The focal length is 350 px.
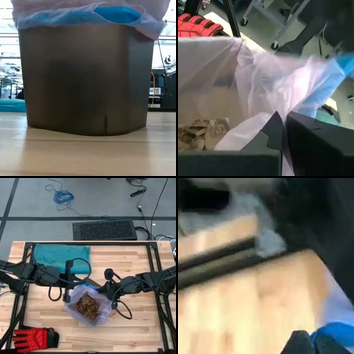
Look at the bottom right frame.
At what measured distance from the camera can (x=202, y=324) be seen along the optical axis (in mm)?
641

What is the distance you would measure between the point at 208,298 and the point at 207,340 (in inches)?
3.99

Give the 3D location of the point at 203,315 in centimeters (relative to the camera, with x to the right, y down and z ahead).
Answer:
(-11.6, 9.3, 65.5)

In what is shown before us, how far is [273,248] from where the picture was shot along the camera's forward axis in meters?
0.676

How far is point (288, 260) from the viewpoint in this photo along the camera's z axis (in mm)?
675

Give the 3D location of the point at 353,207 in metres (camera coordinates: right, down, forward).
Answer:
(0.042, -0.028, 0.168)

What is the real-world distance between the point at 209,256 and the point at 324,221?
592 mm

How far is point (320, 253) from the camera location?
0.608ft

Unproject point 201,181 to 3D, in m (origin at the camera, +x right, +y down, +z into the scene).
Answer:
(-0.032, -0.042, 0.179)

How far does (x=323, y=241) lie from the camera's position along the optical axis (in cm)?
18.2

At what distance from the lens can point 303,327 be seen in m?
0.554

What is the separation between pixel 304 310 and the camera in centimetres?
57.5

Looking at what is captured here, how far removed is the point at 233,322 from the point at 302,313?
0.128 metres

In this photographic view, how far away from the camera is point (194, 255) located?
0.776m

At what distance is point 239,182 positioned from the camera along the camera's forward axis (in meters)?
0.187
